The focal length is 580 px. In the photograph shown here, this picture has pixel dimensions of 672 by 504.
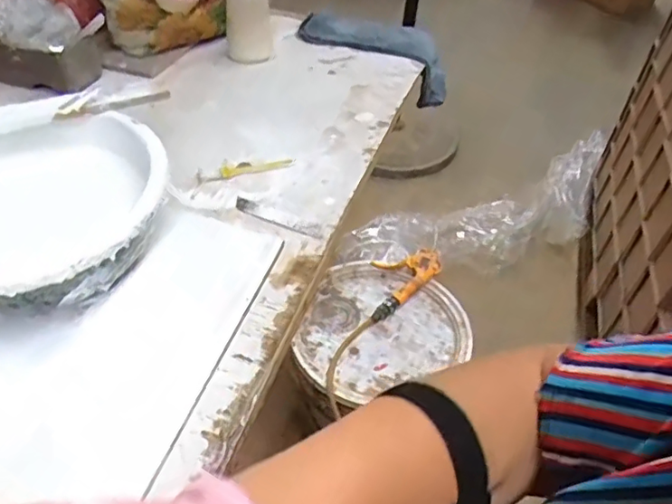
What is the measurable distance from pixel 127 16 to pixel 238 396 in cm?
56.4

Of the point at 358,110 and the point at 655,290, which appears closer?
the point at 358,110

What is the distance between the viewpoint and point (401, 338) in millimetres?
967

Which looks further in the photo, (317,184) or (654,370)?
(317,184)

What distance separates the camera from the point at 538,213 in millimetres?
1527

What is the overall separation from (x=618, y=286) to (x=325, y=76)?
2.576 feet

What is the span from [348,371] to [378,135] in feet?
1.337

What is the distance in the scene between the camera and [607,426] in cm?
26.5

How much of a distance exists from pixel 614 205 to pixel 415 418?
1.111 m

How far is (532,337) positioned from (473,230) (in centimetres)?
30.4

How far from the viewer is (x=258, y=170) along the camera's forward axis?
2.068ft

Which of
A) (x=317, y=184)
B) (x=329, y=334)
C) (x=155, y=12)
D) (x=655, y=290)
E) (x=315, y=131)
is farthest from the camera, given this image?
(x=655, y=290)

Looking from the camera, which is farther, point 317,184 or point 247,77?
point 247,77

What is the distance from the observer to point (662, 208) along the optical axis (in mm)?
1088

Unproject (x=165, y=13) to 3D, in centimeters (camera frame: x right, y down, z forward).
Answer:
(-22.9, -31.9, 77.0)

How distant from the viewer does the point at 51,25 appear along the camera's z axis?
697 millimetres

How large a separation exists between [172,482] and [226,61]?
58.3cm

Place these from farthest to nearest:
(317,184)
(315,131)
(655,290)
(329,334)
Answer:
(655,290), (329,334), (315,131), (317,184)

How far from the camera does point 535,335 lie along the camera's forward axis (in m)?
1.417

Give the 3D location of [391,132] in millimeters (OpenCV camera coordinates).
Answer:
(153, -334, 1633)

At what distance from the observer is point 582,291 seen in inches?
56.34

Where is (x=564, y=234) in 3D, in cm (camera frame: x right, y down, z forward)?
(60.2, -4.5, 155.5)

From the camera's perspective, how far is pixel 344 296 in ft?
3.379
